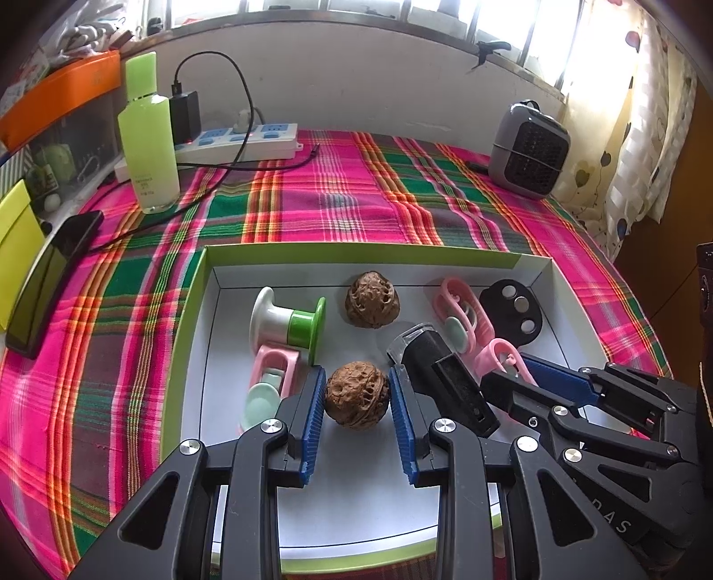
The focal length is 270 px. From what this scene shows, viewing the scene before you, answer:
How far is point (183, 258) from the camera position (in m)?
0.170

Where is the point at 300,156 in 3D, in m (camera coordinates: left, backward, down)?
(0.068, -0.293, -0.176)

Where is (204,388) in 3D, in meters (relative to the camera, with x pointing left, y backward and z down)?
(0.076, -0.118, 0.043)

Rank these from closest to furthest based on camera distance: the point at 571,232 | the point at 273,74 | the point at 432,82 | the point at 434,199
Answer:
1. the point at 434,199
2. the point at 571,232
3. the point at 273,74
4. the point at 432,82

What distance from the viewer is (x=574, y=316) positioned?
15.4 centimetres

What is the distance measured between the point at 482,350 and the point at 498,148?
31.2cm

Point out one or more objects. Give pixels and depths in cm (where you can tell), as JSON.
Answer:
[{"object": "plaid cloth", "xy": [357, 192], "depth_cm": 25.2}, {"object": "grey heater", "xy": [528, 150], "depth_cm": 27.5}, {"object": "green bottle", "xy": [149, 134], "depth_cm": 14.7}, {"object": "power strip", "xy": [236, 140], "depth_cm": 25.9}, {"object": "phone", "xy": [49, 277]}, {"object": "black disc", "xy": [513, 310], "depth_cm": 15.6}]

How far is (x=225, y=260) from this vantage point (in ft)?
0.457

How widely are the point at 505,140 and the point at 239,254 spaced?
0.355 m

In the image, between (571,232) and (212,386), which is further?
(571,232)

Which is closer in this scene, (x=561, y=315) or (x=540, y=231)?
(x=561, y=315)

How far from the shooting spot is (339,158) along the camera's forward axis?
30.1 centimetres

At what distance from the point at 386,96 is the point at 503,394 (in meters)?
0.509

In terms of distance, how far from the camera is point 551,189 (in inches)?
12.22

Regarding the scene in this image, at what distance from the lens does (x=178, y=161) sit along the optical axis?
245mm

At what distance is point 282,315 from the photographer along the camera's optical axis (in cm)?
12.1

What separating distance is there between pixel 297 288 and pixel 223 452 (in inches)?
4.28

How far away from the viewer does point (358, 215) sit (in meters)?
0.223
